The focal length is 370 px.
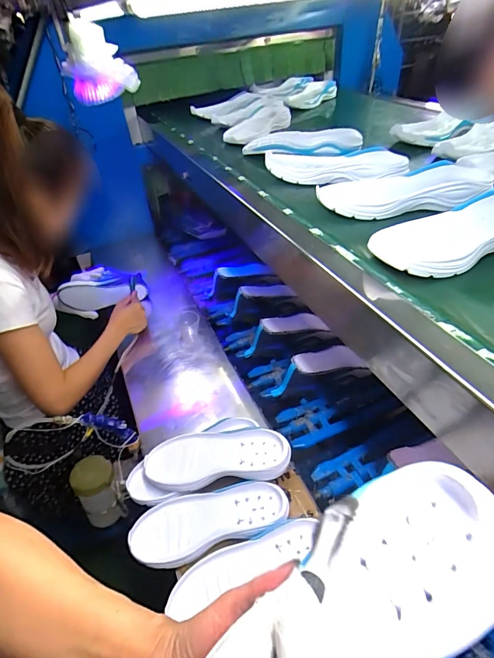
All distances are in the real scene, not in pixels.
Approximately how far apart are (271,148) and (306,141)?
0.07 metres

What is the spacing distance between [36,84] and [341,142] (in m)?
1.04

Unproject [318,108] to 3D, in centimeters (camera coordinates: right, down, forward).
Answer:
(22.6, -70.1, 119.0)

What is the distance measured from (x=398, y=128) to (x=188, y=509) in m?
0.84

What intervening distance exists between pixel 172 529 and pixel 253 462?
0.523ft

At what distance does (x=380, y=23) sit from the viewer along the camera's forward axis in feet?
4.46

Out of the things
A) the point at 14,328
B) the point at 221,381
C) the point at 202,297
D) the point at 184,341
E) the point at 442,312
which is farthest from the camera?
the point at 202,297

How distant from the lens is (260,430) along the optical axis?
0.63m

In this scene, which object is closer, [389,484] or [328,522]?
[328,522]

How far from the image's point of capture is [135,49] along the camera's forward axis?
1.20 meters

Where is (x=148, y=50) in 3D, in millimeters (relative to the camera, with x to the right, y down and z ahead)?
(-308, -869, 1167)

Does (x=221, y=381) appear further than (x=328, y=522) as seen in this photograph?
Yes

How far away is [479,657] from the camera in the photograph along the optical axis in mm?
489

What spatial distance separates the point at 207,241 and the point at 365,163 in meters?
0.83

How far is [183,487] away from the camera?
0.61 m

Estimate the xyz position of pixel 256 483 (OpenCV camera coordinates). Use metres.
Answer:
(0.016, 0.253, 0.611)

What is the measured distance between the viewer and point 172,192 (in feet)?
4.52

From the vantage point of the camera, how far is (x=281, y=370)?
34.93 inches

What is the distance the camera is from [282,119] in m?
0.98

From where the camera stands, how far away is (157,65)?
1.21 metres

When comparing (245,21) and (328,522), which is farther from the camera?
(245,21)

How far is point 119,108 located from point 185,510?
3.910ft

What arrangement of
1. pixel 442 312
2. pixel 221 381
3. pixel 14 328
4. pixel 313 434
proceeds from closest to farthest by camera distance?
pixel 442 312 < pixel 14 328 < pixel 313 434 < pixel 221 381
